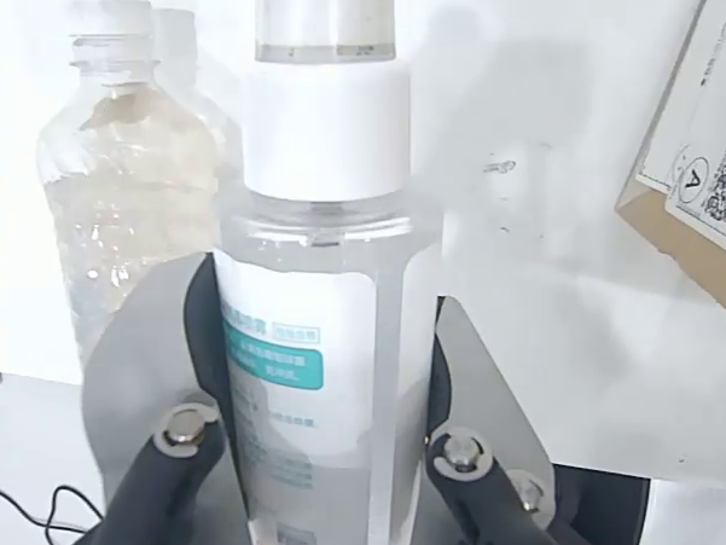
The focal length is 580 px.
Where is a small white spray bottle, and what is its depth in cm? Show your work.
Location: (331, 253)
Endpoints: (221, 230), (440, 236)
Span in pixels = sqrt((440 - 221)^2 + (236 - 230)^2) = 219 px
True span ≈ 3.6 cm
Depth = focal length * true span / span in pixels = 580 * 3.6 / 219 = 9.5 cm
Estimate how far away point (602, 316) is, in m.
0.27
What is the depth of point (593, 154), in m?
0.23
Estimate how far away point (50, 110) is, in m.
0.25
